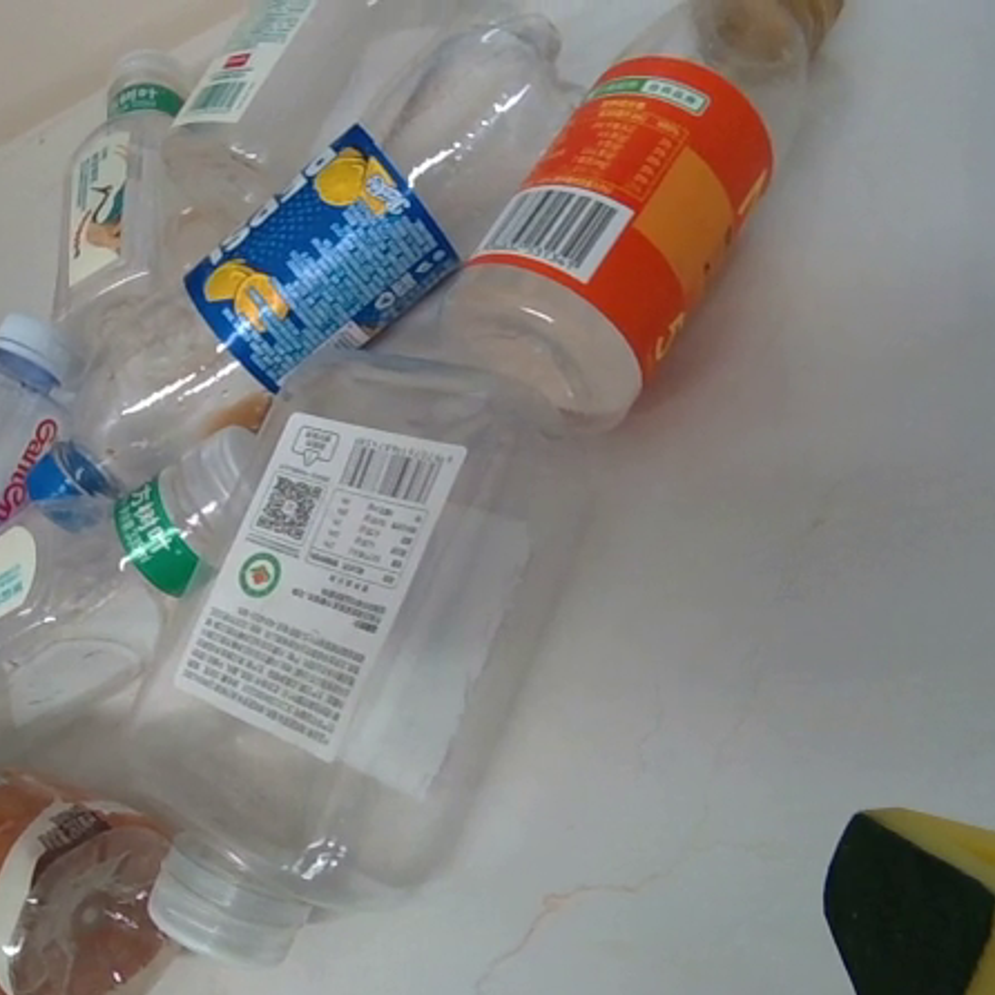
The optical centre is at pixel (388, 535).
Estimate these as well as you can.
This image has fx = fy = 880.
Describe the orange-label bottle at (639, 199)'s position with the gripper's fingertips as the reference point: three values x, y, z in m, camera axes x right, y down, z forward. (0.060, -0.116, 0.120)
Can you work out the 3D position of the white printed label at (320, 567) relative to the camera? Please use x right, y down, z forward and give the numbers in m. (-0.018, 0.008, 0.230)
